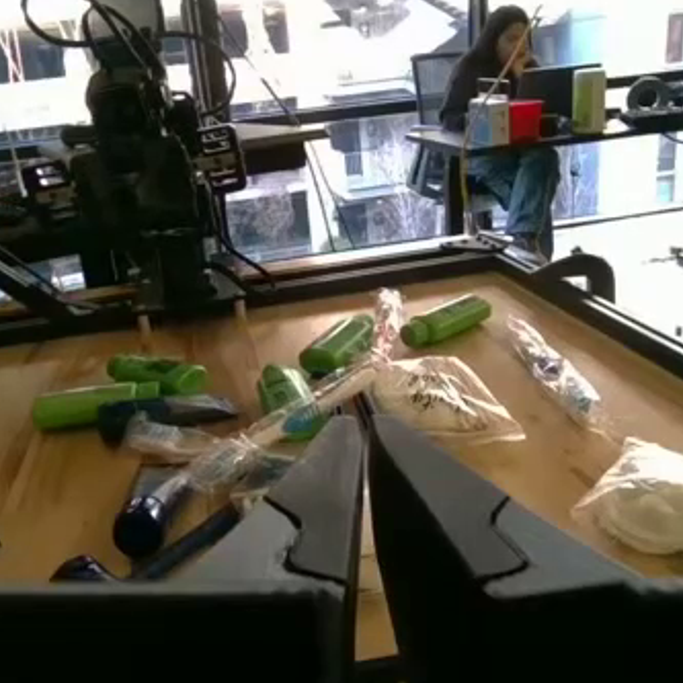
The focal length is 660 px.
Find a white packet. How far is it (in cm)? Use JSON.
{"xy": [429, 388], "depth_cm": 47.3}
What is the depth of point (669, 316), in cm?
279.3
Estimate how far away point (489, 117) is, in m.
2.40
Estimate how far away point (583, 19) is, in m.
3.56
